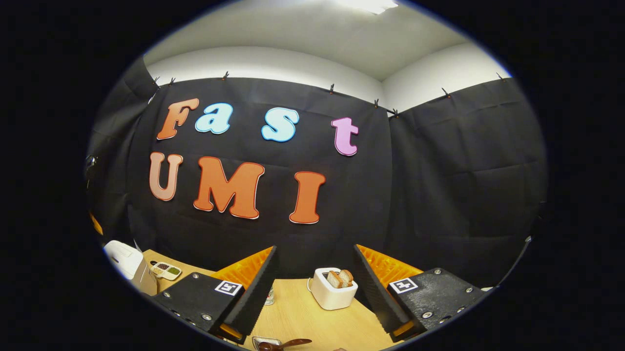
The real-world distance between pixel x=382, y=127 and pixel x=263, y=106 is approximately 82.9 centimetres.
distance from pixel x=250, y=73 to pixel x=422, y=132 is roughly 149.0 centimetres
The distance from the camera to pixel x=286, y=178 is 78.8 centimetres.
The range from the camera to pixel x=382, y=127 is 102.3 centimetres.
